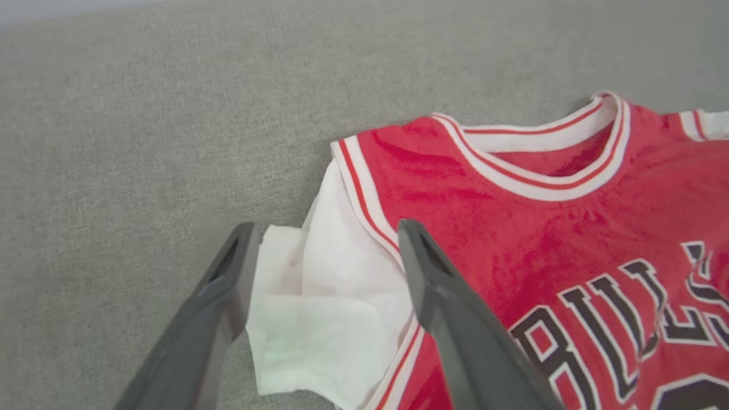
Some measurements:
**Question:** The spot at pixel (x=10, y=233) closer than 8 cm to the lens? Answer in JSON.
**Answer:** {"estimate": false}

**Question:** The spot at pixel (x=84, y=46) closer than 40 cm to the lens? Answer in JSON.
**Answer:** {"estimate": true}

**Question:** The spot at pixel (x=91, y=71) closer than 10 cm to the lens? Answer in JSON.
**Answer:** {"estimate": false}

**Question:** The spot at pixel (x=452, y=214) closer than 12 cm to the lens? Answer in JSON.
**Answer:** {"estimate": false}

